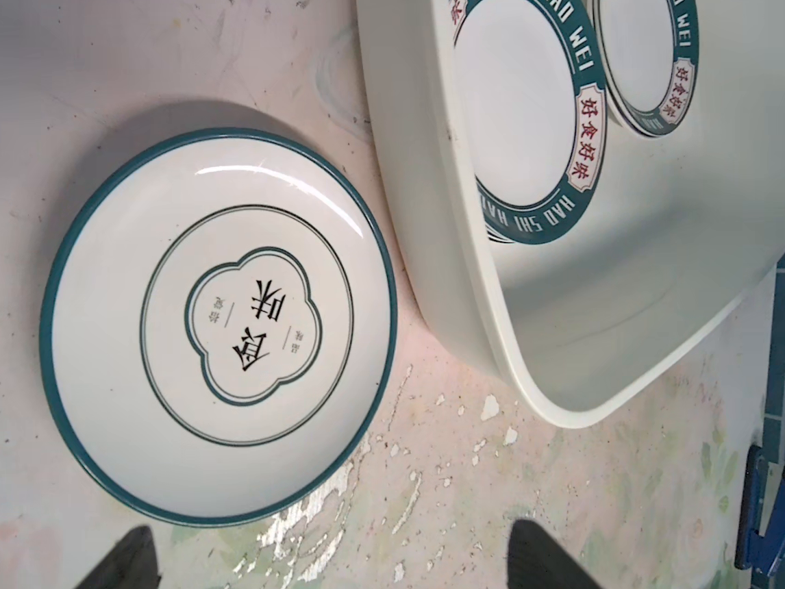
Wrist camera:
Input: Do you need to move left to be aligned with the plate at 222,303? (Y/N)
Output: Y
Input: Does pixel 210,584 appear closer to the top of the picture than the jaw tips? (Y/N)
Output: N
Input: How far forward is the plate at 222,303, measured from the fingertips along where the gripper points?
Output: 14.3 cm
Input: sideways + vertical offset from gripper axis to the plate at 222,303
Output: left 5.3 cm, down 2.8 cm
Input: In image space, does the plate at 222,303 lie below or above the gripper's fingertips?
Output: above
